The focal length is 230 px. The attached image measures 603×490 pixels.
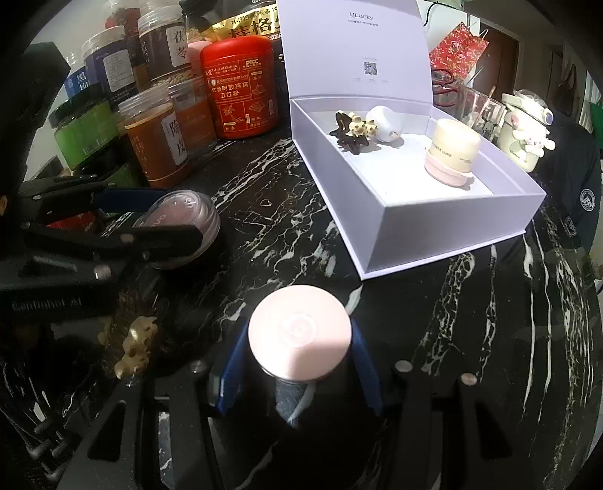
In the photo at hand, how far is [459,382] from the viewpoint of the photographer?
0.061 meters

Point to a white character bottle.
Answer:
[526, 128]

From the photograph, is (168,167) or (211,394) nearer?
(211,394)

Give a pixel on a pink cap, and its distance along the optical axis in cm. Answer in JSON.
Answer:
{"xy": [300, 336], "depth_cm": 10.5}

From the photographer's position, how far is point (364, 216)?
12.6 cm

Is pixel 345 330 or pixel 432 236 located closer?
pixel 345 330

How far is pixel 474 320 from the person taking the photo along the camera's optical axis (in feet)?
0.399

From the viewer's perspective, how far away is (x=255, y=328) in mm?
108

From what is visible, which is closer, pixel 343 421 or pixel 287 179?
pixel 343 421

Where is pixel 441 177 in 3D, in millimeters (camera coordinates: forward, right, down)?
(205, 155, -90)

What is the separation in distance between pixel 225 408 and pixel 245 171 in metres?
0.228

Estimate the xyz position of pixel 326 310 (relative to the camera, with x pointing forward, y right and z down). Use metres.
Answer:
(0.113, 0.014, 0.025)

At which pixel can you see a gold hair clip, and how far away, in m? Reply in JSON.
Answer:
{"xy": [134, 347], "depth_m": 0.085}

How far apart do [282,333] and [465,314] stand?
12.3 centimetres

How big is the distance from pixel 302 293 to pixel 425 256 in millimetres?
94

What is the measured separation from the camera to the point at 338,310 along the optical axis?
0.370ft

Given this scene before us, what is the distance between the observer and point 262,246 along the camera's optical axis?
16.9 centimetres

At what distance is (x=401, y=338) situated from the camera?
0.399ft

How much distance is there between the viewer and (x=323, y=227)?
17.7cm

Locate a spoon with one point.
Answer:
[478,112]

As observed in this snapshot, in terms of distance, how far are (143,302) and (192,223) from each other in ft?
0.186
